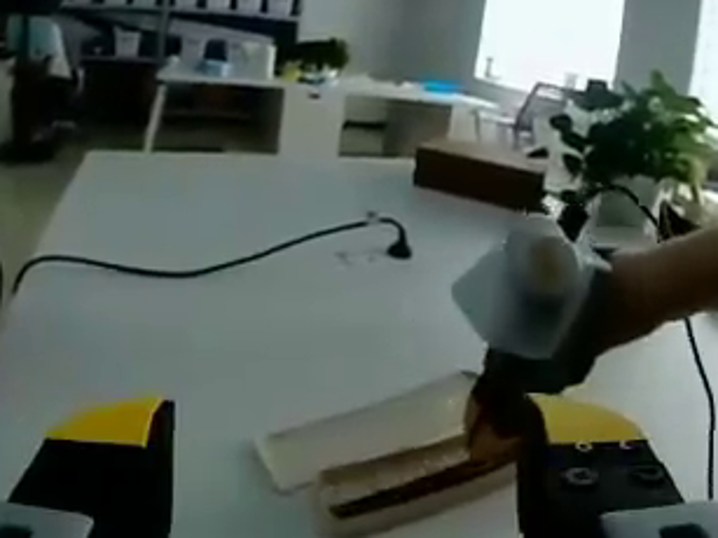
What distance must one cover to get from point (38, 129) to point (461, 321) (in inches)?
177.81

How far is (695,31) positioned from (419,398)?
2.927 metres

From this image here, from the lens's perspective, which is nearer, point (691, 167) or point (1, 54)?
point (691, 167)

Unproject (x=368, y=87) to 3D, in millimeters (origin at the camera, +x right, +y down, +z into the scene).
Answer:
(69, -1351, 3532)

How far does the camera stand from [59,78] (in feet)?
11.980

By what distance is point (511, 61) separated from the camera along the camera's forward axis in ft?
13.195

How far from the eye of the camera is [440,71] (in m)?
5.099

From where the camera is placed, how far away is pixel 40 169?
329.8 centimetres

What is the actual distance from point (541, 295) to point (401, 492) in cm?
20.1

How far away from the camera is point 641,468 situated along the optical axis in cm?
8.1

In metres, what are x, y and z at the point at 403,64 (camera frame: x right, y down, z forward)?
(0.566, -2.567, 5.856)

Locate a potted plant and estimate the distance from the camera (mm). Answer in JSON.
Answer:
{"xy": [630, 141], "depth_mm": 952}

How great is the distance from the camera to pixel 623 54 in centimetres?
273.2

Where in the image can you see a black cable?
(199, 270)

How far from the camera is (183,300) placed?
1.842 ft

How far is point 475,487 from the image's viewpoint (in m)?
0.363

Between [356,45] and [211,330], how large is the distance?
5761 millimetres

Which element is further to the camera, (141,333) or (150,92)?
(150,92)

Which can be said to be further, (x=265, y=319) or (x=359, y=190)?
(x=359, y=190)

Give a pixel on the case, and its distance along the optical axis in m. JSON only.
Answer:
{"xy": [394, 464], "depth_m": 0.377}
